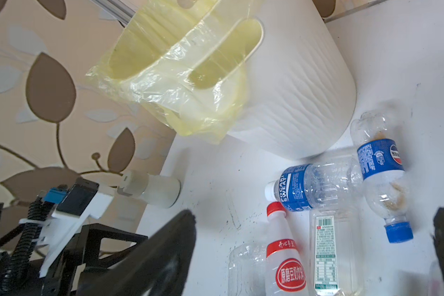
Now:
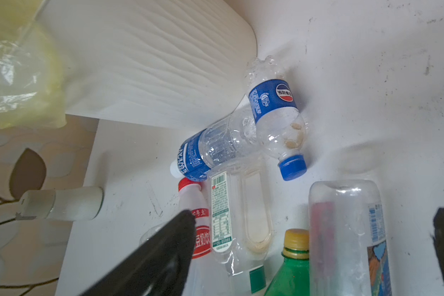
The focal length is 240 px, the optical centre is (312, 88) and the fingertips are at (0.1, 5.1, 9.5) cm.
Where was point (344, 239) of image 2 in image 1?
out of view
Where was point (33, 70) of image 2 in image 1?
[228, 100]
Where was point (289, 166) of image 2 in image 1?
[398, 232]
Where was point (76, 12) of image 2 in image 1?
[266, 59]
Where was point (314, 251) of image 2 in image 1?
out of view
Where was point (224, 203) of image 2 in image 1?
[331, 248]
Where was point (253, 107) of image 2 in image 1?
[365, 160]
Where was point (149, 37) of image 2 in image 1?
[298, 82]
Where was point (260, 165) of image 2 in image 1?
[352, 213]
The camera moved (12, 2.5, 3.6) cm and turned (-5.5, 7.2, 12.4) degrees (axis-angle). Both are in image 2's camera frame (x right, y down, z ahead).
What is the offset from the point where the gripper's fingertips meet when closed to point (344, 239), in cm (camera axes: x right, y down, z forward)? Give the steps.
In image 1: out of view, so can't triangulate
Depth: about 20.4 cm
Right of the camera: about 2.8 cm
Down from the camera: about 11.9 cm
From the fingertips = (right, down, depth) - fingertips = (2.8, 11.9, 20.4) - (0.1, 5.1, 9.5) = (2.7, 6.8, 10.9) cm
Between the fingers? no
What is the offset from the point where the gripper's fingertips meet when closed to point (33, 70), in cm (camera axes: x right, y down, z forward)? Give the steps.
In image 1: (228, 100)
Lens distortion: small
Corrected for the turn = (228, 100) rotated by (5.5, -7.2, -12.4) degrees = (195, 99)
Shift in x = 195 - 33 = 162 px
Pixels from centre = 195 - 312 = -117 px
Depth = (focal length * move right - pixels from centre * move ahead) / shift = (240 * 12 - (-117) * 3.6) / 162 = (2880 - (-421.2)) / 162 = 3301.2 / 162 = 20.4 cm
Right of the camera: about -23.8 cm
Down from the camera: about -1.4 cm
From the fingertips = (right, down, depth) - fingertips = (-23.8, -1.4, 20.4) - (0.1, 5.1, 9.5) = (-23.9, -6.5, 10.9) cm
Between the fingers? no
